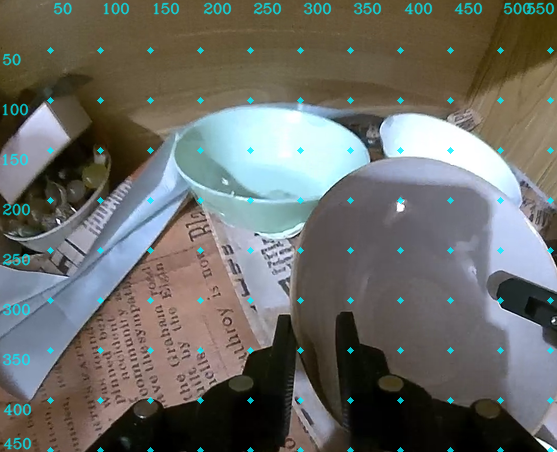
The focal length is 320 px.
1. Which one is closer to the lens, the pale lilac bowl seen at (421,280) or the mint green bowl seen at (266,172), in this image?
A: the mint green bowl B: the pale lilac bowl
B
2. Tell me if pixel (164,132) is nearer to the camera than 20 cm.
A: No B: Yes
A
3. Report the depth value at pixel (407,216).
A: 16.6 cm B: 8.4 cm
A
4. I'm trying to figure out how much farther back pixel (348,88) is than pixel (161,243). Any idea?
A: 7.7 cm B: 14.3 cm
A
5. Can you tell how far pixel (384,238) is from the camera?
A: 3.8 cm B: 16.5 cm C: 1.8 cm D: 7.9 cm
B
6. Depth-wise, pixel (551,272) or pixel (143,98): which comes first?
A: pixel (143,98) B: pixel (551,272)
B
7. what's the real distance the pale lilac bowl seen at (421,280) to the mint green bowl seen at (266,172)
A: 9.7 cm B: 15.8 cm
B
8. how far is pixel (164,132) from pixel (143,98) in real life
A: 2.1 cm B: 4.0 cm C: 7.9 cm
B
